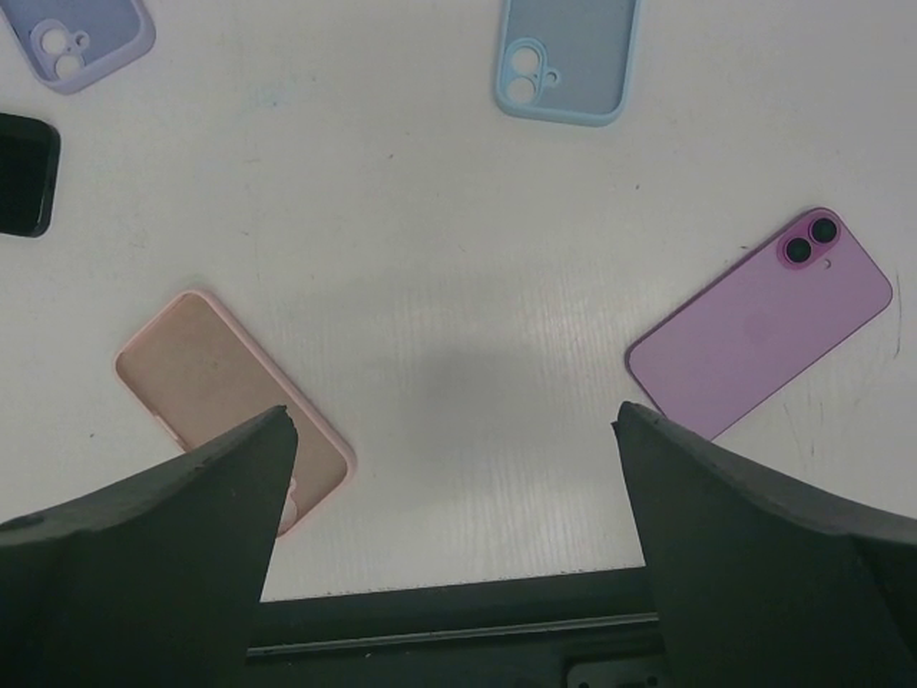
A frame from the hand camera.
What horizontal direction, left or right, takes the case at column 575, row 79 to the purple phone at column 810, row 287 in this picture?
Right.

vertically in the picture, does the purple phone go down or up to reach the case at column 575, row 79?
Up.

